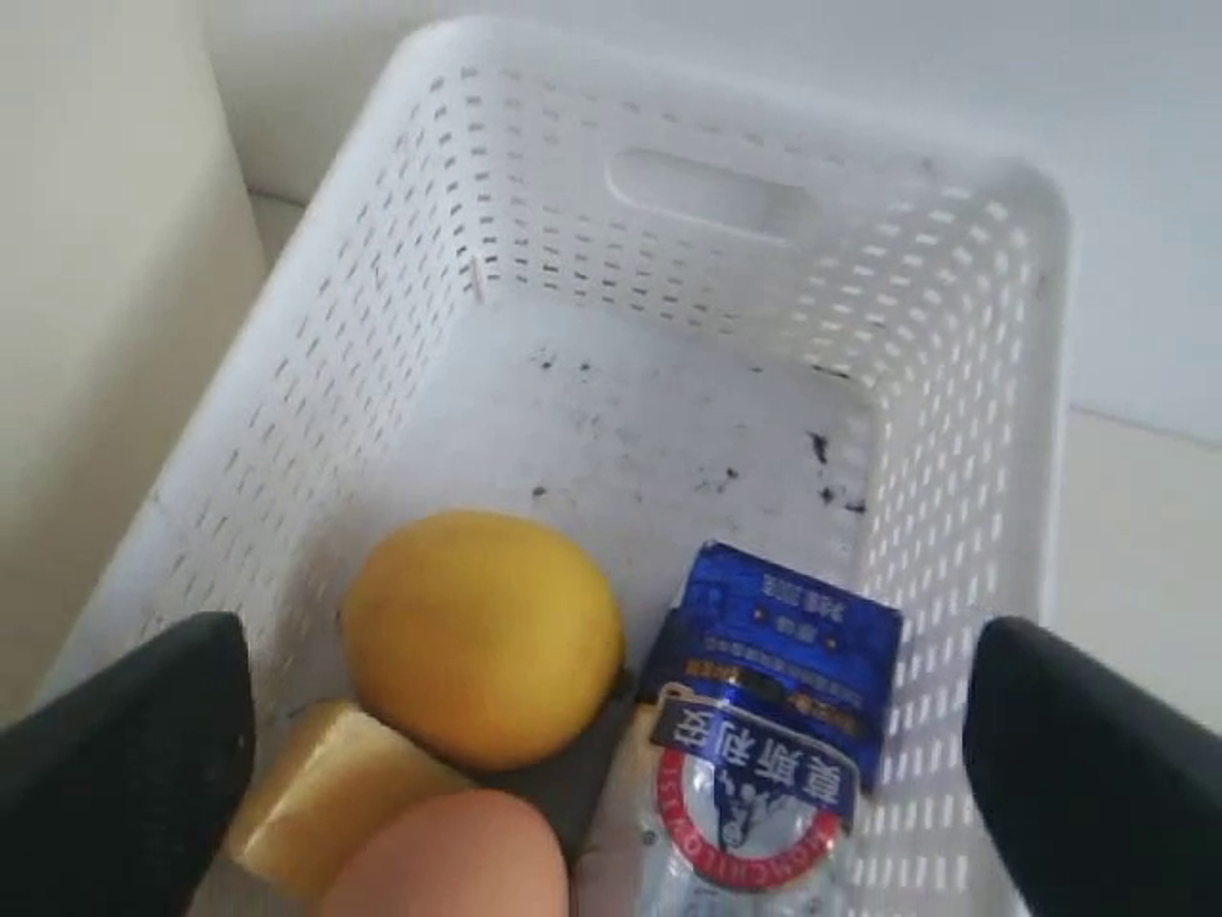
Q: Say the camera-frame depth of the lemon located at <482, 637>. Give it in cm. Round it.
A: 18 centimeters
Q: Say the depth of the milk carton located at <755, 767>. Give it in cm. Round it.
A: 18 centimeters
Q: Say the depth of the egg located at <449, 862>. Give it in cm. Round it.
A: 16 centimeters
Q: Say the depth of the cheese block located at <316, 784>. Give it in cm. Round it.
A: 18 centimeters
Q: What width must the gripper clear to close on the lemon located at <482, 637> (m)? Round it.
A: 0.06 meters
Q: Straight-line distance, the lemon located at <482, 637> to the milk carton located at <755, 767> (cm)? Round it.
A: 6 centimeters
